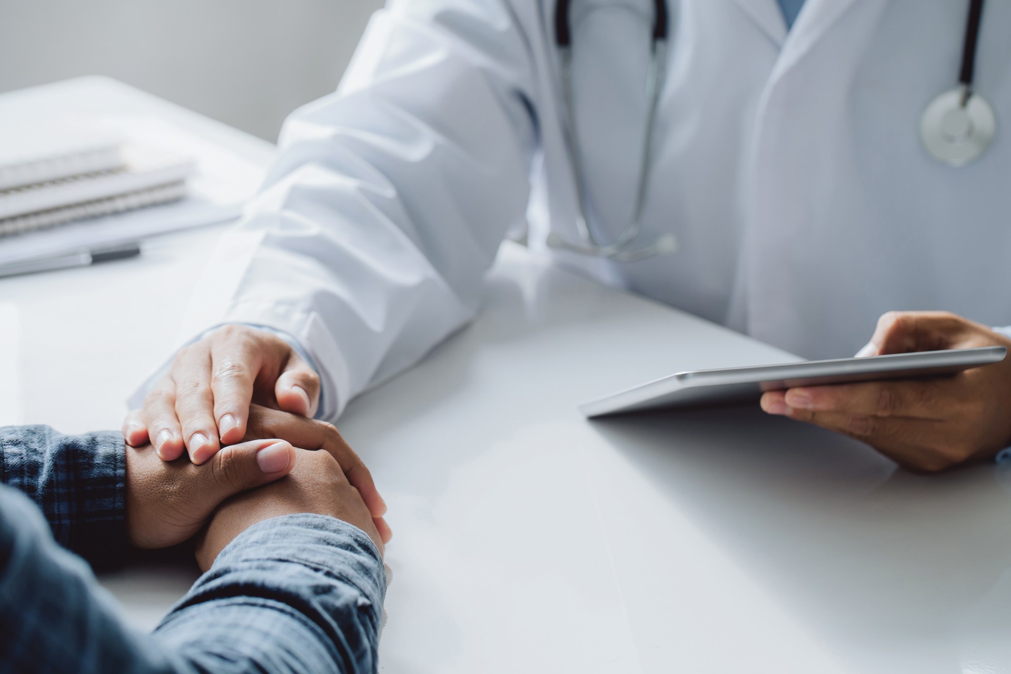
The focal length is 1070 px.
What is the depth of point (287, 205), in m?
0.605
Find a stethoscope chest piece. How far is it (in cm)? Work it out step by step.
Location: (958, 127)
Edge pixels: (929, 151), (988, 103)
Apparent size = √((988 − 929)² + (151 − 103)²) = 76 px
Real size ≈ 4.5 cm
Distance = focal length × real size / apparent size = 1070 × 4.5 / 76 = 63.4 cm
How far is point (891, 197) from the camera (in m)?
0.665
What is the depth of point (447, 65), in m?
0.688
